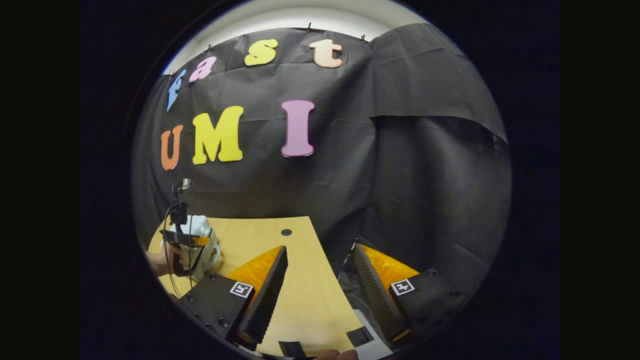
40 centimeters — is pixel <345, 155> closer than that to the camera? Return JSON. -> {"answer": false}
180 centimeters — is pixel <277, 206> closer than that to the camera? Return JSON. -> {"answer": true}
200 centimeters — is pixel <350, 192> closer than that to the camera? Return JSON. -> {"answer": true}
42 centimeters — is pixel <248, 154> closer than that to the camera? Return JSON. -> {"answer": false}
